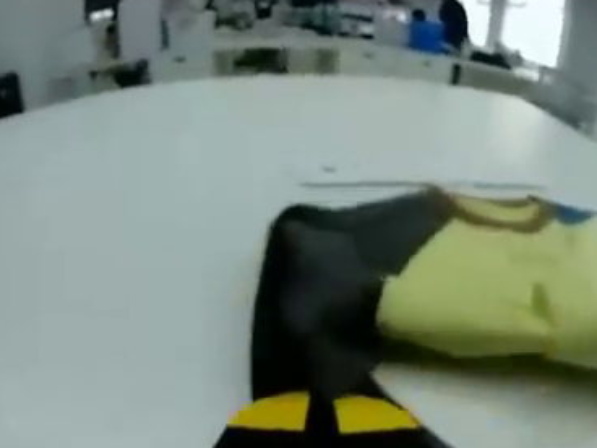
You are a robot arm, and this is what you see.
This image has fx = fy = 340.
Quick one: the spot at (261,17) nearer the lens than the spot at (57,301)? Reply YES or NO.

NO

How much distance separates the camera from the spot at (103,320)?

17.5 cm

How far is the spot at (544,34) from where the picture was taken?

339.7 cm

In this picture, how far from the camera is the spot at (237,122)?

46.0 cm

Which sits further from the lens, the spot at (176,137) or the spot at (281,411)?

the spot at (176,137)

